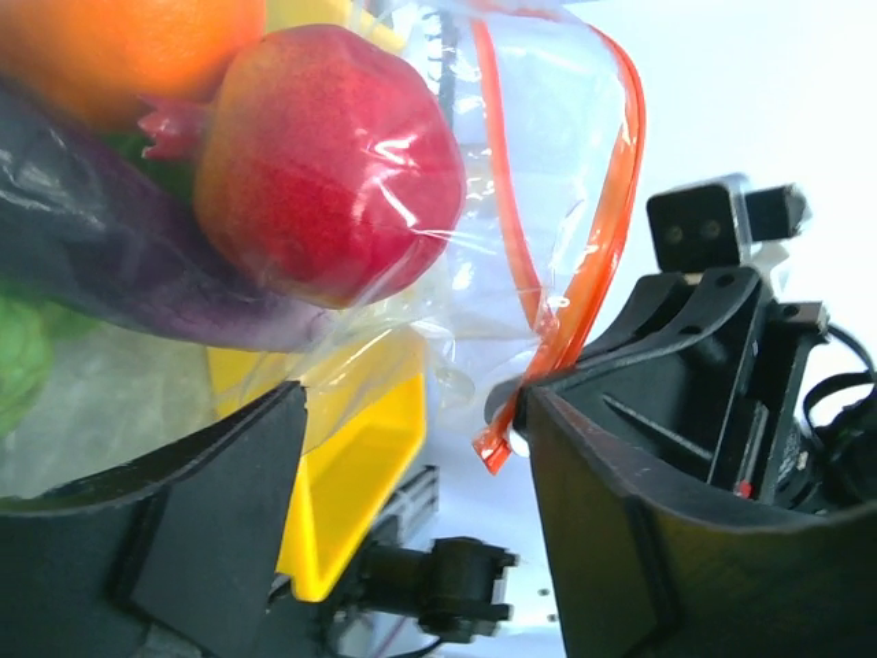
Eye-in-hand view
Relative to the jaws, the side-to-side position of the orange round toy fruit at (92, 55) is 7.2 cm to the left.
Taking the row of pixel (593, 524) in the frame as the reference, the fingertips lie above it.
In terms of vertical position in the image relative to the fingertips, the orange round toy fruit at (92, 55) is further up.
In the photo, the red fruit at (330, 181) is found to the left of the gripper.
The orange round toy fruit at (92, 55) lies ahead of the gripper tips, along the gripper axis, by 4.1 cm.
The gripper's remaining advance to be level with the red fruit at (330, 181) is 2.5 cm.
